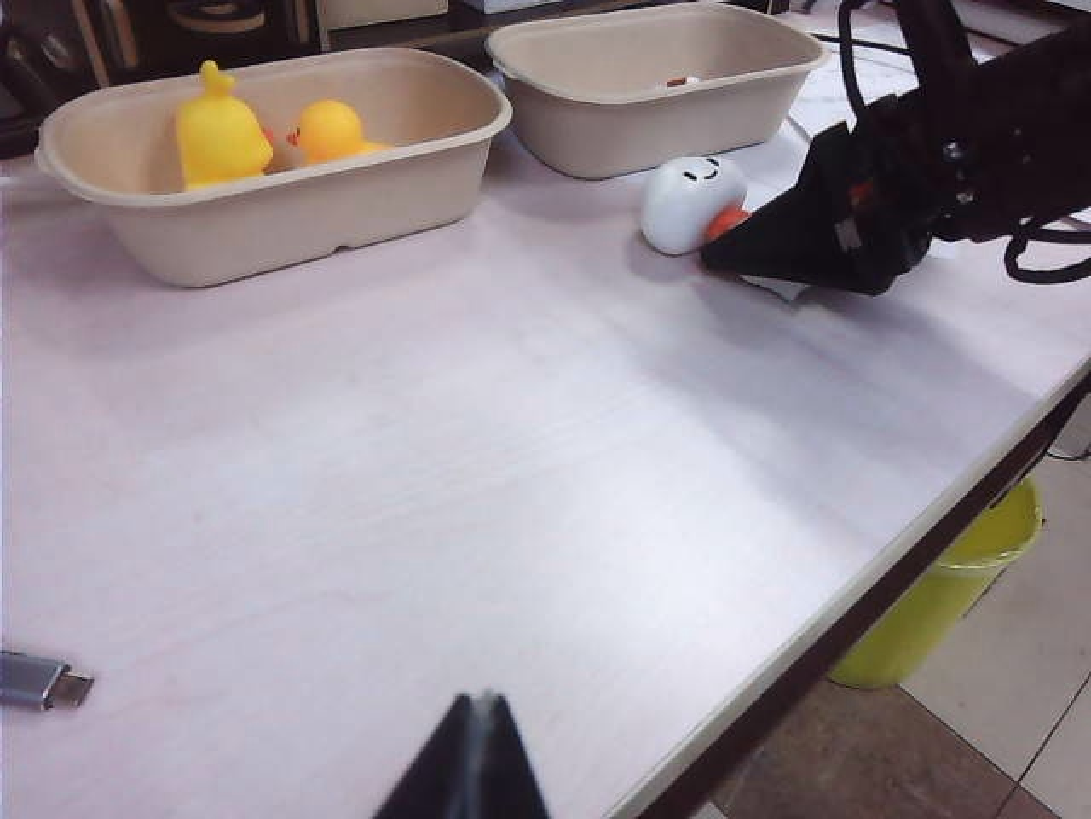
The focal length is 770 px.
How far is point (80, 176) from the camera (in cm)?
30.1
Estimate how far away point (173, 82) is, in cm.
33.7
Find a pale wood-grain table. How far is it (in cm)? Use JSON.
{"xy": [428, 497], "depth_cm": 24.3}
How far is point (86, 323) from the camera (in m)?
0.295
